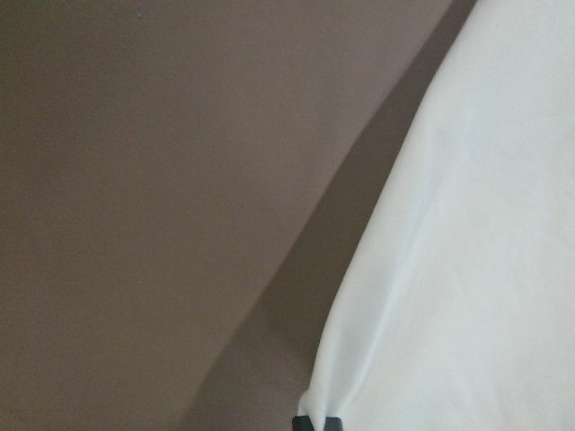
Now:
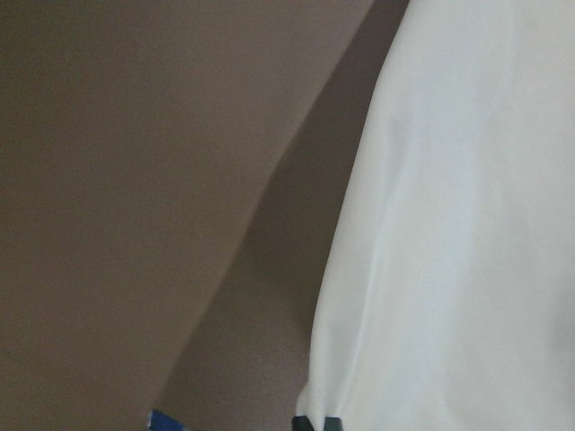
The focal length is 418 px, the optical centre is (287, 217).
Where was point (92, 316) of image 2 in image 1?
[109, 373]
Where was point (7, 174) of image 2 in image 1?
[23, 217]
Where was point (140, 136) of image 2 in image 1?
[166, 177]
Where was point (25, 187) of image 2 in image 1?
[42, 231]
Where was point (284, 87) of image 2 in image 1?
[322, 125]
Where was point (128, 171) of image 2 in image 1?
[152, 214]
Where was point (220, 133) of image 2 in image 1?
[252, 174]
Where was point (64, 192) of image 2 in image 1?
[83, 237]
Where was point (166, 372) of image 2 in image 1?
out of view
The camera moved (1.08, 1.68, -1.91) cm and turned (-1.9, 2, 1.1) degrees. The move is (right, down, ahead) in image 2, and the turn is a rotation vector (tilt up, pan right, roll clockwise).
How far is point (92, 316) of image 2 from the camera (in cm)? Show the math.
In image 1: (109, 373)
Lens distortion: small
Without the rotation = (109, 373) rotated by (1.9, -2, -1.1) degrees = (97, 363)
Parallax in y = 363 - 316 = 47 px
Pixels from centre = 363 - 217 = 146 px
Depth = (focal length · move down - pixels from centre · move ahead) / parallax = (418 · 1.68 - 146 · (-1.91)) / 47 = (702.24 - (-278.86)) / 47 = 981.1 / 47 = 20.9 cm
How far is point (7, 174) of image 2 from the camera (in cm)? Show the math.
In image 1: (23, 217)
Lens distortion: small
Without the rotation = (23, 217) rotated by (1.9, -2, -1.1) degrees = (2, 208)
Parallax in y = 208 - 174 = 34 px
Pixels from centre = 208 - 217 = -9 px
Depth = (focal length · move down - pixels from centre · move ahead) / parallax = (418 · 1.68 - (-9) · (-1.91)) / 34 = (702.24 - 17.19) / 34 = 685.05 / 34 = 20.1 cm
